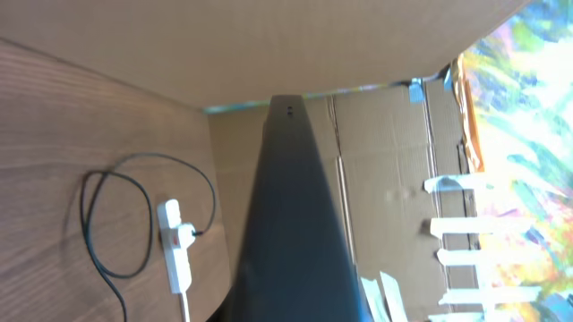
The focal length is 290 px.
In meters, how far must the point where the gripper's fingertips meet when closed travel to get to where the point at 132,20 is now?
0.385

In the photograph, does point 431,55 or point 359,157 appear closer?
point 431,55

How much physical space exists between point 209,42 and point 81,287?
412 mm

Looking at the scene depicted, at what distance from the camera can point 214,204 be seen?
95.9 centimetres

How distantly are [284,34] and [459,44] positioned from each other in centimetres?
45.8

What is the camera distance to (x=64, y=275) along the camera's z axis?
0.390m

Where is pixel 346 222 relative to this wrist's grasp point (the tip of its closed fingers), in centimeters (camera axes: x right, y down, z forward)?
(20.1, 17.0, 88.0)

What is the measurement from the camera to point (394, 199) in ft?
3.138

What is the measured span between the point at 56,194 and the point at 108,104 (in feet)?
0.645

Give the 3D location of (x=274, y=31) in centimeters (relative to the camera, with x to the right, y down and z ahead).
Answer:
(-2.1, -20.7, 46.3)

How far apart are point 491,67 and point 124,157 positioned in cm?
107.2

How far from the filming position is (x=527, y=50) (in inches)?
35.79

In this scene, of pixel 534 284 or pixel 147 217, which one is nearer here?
pixel 147 217

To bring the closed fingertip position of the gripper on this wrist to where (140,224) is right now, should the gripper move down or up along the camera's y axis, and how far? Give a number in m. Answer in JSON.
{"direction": "down", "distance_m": 0.089}

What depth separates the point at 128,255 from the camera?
0.519 meters

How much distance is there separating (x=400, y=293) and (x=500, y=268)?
32.3 centimetres

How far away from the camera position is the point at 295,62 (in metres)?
0.633

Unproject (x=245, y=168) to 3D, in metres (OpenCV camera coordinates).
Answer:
(-0.144, 0.025, 1.012)

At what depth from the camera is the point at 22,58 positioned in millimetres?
373

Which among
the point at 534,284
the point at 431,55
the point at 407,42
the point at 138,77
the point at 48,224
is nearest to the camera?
the point at 48,224

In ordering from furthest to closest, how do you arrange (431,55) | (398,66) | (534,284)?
(534,284)
(398,66)
(431,55)

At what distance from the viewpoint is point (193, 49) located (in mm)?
479

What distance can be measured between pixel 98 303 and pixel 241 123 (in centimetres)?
68.2

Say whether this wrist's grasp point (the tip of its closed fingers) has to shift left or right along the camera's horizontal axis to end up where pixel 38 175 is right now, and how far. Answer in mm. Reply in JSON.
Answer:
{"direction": "left", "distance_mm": 322}

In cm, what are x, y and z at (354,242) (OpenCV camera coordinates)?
(22.4, 27.3, 97.4)

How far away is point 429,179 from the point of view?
94.3 cm
